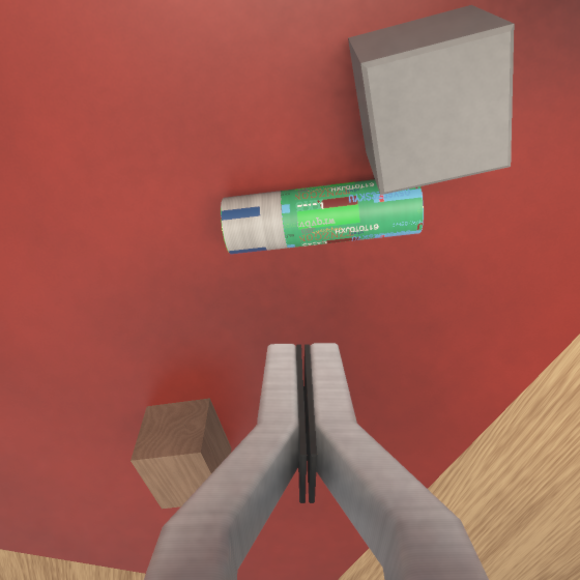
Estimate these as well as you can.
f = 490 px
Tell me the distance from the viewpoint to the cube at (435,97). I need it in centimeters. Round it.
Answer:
It's roughly 13 cm from the lens.
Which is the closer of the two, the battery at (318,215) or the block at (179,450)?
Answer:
That would be the battery.
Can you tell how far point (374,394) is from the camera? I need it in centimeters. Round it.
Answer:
I'd say 25 cm.
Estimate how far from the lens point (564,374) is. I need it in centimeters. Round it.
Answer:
The depth is 24 cm.
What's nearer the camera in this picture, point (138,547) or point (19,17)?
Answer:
Point (19,17) is the nearer one.
